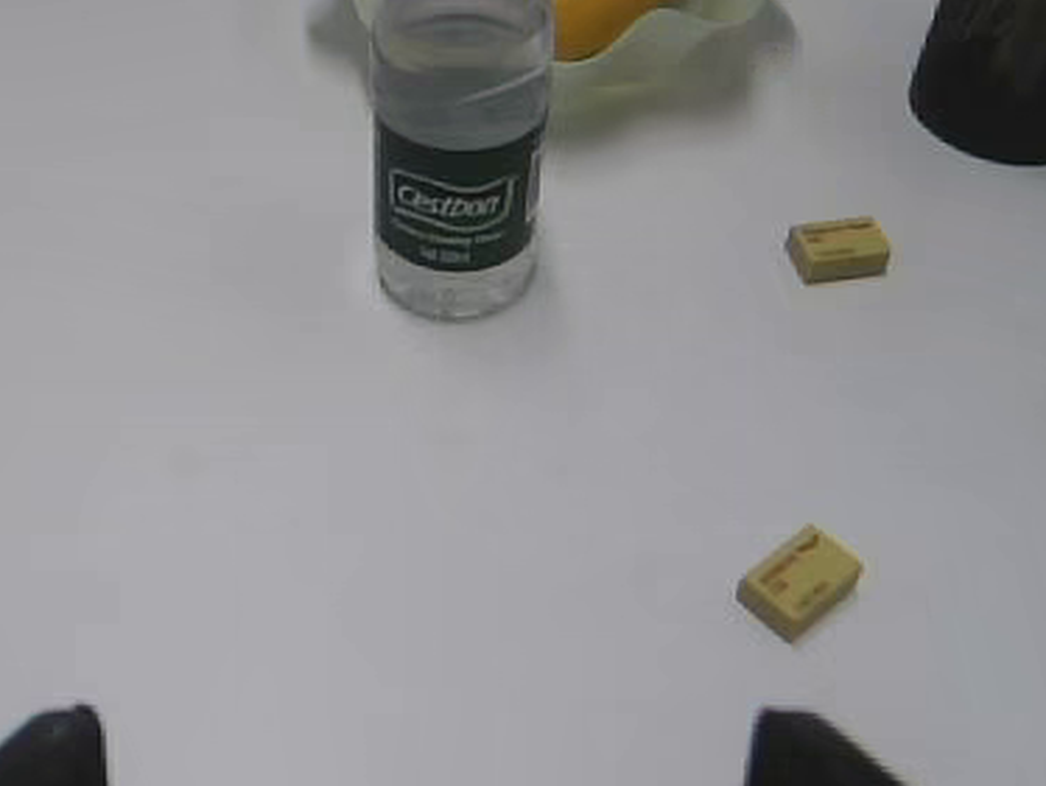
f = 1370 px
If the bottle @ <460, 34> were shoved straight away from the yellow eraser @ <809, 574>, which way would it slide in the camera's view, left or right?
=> Left
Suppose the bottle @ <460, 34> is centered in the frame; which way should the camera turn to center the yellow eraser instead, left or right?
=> Right
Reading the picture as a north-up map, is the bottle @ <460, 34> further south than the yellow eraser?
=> No
